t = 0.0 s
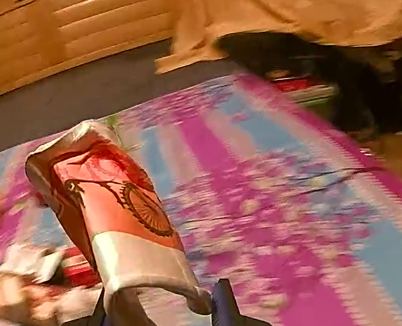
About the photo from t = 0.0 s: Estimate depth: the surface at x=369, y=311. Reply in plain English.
About 33.2 cm.
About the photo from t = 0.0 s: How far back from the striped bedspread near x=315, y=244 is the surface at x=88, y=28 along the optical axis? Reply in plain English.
137.7 cm.
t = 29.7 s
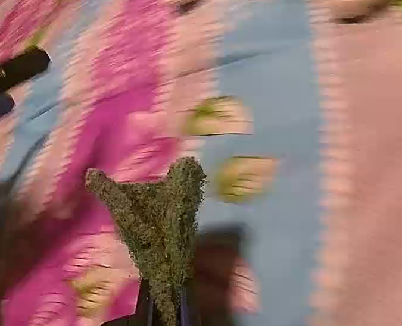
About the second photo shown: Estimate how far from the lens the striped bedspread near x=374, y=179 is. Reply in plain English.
The striped bedspread near x=374, y=179 sits about 15.9 cm away.
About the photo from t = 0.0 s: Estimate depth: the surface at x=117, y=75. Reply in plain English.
About 150.0 cm.
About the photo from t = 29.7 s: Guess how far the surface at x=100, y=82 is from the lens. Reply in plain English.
It's 32.7 cm away.
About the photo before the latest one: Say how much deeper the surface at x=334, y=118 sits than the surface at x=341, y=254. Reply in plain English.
109.3 cm.
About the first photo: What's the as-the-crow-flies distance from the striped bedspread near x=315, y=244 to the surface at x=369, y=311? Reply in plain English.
~12.0 cm
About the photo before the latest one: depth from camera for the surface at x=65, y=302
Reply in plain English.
The depth is 39.7 cm.
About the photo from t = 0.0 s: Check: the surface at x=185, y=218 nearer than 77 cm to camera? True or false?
true
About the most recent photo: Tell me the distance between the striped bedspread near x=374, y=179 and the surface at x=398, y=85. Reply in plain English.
Best guess: 6.2 cm.
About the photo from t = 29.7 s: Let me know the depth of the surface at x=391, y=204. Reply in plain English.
It's roughly 14.9 cm from the lens.
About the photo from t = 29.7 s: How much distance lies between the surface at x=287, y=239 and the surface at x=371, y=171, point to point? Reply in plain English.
Close to 5.2 cm.
